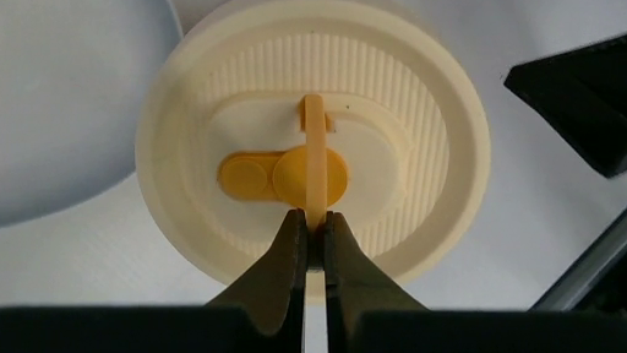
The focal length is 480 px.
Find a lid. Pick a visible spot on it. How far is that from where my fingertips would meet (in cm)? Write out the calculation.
Where the fingertips would meet: pixel (320, 219), depth ≈ 14.9 cm
Lid: pixel (423, 166), depth ≈ 16.1 cm
Ahead = object depth - fingertip depth = 16.1 - 14.9 = 1.2 cm
Right of the fingertips ≈ 3.4 cm
Down from the fingertips ≈ -1.6 cm
Straight-line distance = √(ahead² + right² + down²) = √(1.2² + 3.4² + (-1.6)²) = 3.9 cm
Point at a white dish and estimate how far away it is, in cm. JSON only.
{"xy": [18, 104], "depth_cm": 28.3}
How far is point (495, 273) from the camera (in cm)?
41.3
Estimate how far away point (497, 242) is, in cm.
40.8
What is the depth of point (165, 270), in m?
0.330
